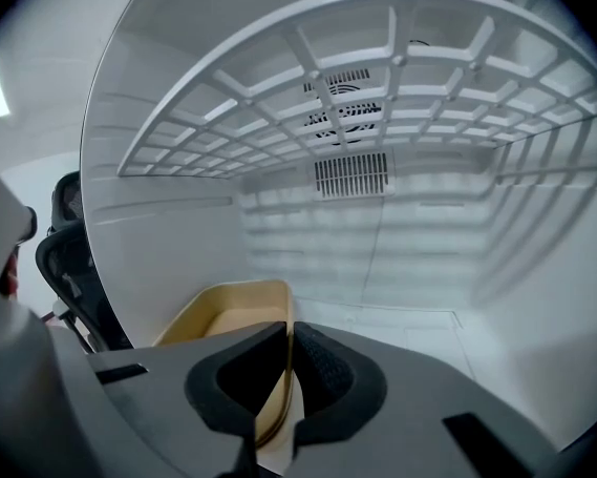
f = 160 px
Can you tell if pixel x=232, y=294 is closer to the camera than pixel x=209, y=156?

no

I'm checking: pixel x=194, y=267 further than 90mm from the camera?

yes

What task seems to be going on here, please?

Moving a tan container in or out of a fridge-like compartment

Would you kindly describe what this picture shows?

A gripper holds the edge of a tan, tray-like container inside a white compartment that looks like a refrigerator, with a grid shelf above and a dark chair off to the left.

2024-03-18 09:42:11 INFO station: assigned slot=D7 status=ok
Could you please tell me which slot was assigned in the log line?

Slot D7

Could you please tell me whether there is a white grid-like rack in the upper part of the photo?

Yes, a white grid-like rack runs across the upper part of the photo.

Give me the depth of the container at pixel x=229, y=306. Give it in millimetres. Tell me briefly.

Around 180mm.

